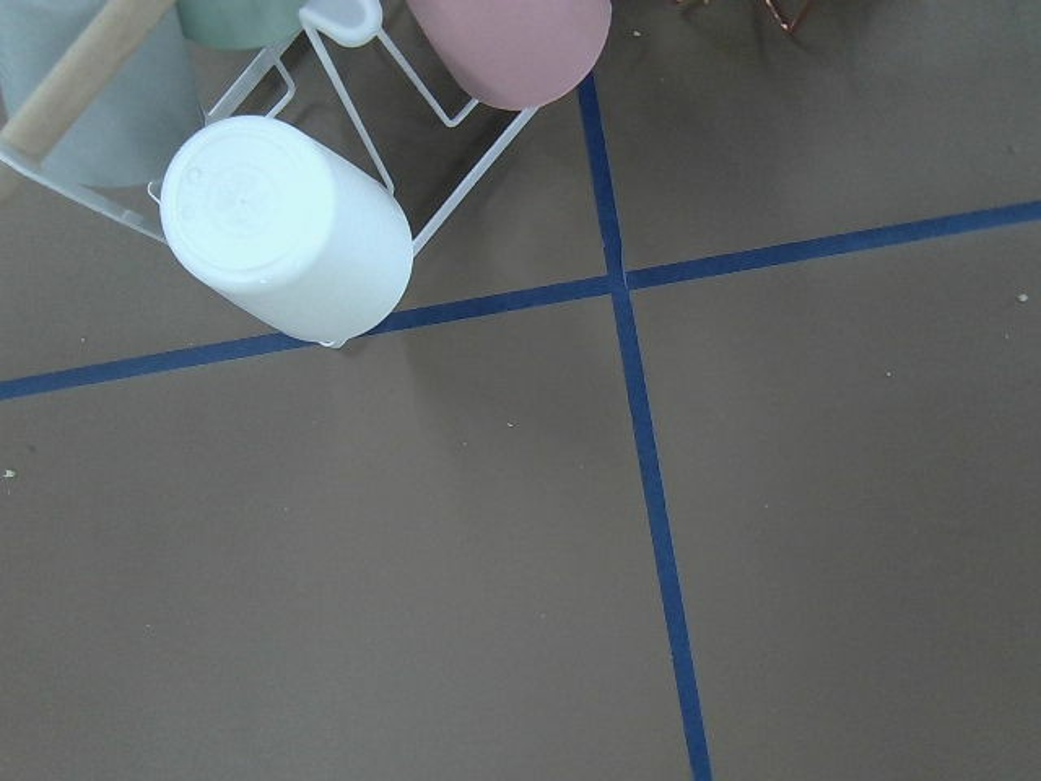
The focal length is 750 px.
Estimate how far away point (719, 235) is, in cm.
39.1
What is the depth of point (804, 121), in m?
0.390
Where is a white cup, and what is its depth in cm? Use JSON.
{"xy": [287, 228], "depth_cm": 23.8}
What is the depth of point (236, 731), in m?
0.401
